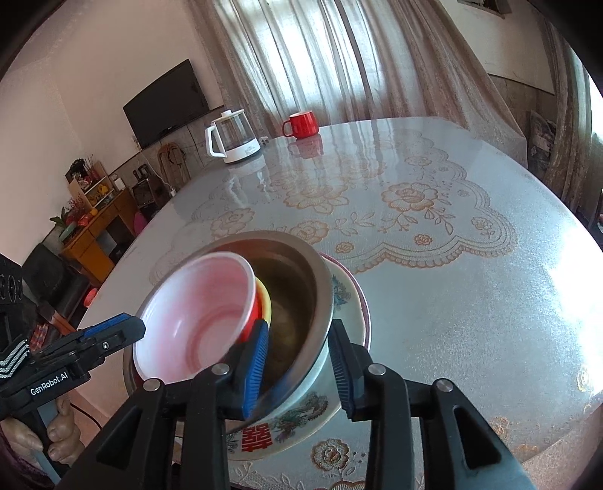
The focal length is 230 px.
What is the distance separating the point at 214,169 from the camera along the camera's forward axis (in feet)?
2.441

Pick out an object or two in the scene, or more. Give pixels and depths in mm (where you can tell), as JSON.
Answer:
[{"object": "china bowl", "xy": [339, 302]}, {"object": "steel bowl", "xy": [298, 279], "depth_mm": 177}]

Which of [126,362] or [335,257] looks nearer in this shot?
[126,362]

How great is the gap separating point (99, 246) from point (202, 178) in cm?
267.5

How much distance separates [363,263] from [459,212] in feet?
0.541

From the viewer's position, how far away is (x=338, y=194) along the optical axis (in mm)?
361

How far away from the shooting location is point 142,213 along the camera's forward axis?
2372 millimetres

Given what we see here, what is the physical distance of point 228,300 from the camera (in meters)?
0.192

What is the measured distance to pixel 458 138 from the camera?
441 mm

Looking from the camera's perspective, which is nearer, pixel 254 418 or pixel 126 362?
pixel 254 418

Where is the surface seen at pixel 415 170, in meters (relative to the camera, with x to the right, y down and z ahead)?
(0.219, -0.171, 0.362)

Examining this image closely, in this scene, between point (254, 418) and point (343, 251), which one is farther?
point (343, 251)

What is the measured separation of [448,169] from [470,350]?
0.350m

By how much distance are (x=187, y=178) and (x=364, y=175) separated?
2294mm

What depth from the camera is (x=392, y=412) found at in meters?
0.053

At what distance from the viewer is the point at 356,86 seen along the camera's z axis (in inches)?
53.61

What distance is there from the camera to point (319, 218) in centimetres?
32.6

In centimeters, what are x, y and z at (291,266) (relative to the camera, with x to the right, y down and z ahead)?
(-0.3, 0.2, 18.2)
